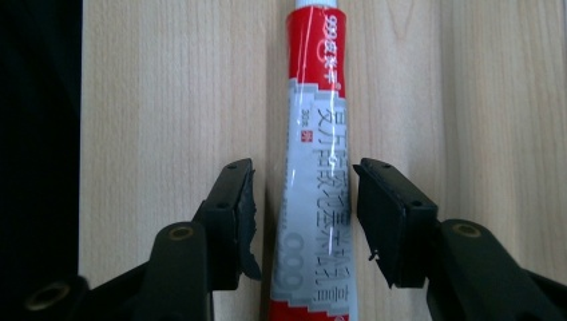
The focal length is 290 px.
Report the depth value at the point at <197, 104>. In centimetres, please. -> 11.2 centimetres.
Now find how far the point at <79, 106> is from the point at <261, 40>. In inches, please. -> 3.0 inches.
